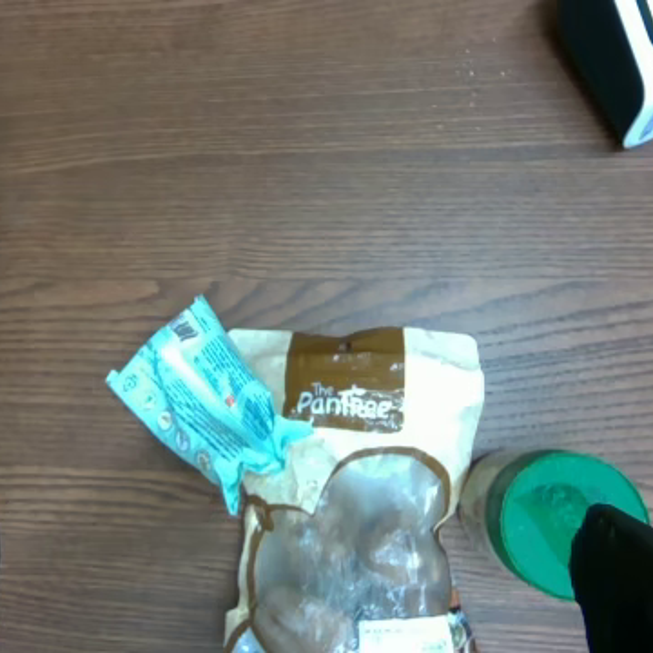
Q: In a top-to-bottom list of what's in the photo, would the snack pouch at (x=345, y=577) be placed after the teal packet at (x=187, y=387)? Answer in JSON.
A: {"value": "yes"}
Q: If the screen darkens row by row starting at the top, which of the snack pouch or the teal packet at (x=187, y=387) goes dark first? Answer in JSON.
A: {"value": "the teal packet"}
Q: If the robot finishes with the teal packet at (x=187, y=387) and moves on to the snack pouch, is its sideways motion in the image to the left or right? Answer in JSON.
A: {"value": "right"}
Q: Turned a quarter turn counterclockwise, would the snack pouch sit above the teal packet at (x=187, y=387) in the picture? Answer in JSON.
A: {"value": "yes"}
